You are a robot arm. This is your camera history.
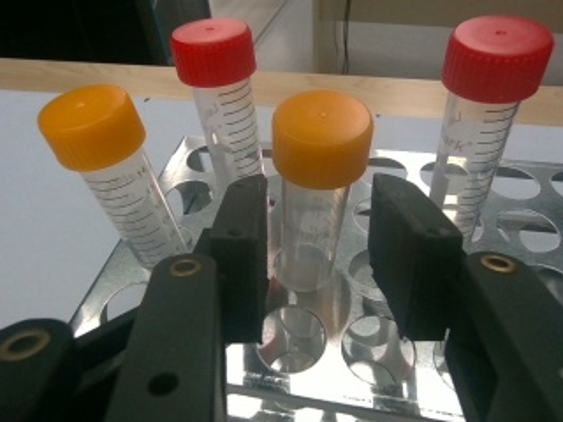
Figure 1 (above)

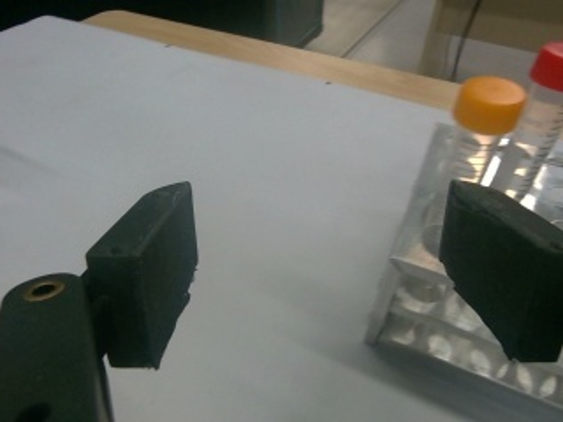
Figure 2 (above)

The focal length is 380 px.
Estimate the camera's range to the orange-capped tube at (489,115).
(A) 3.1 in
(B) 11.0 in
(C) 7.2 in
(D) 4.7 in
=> D
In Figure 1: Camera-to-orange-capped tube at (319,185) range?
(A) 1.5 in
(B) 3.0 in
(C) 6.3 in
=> B
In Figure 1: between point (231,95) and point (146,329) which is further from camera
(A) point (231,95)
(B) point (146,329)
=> A
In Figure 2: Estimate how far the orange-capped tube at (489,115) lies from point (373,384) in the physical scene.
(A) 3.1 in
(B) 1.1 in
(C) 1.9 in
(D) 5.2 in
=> D
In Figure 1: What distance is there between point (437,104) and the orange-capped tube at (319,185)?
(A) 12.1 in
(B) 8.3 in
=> A
